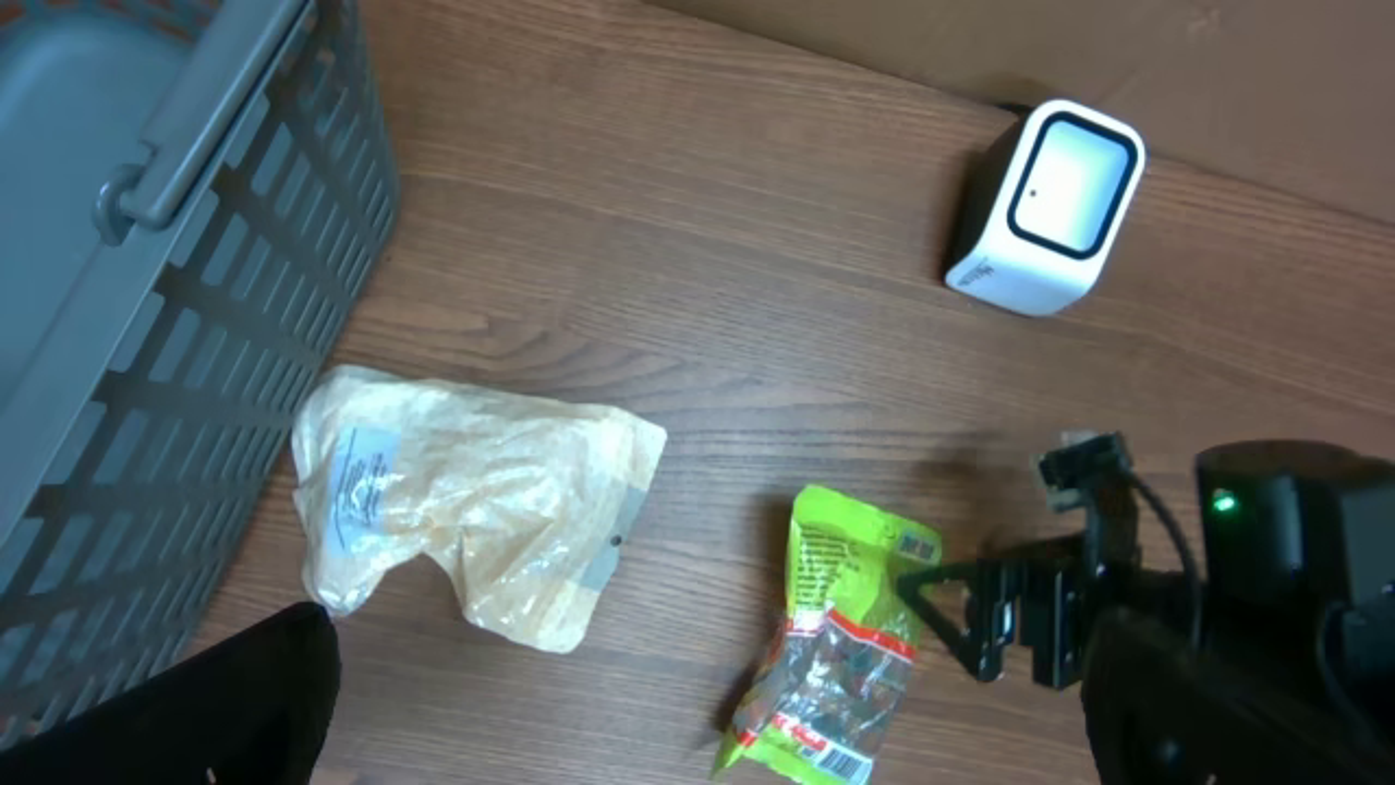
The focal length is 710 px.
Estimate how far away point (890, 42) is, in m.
0.514
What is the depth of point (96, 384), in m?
0.185
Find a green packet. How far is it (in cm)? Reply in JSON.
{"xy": [816, 709], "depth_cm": 42.3}
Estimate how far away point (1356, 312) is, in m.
0.593
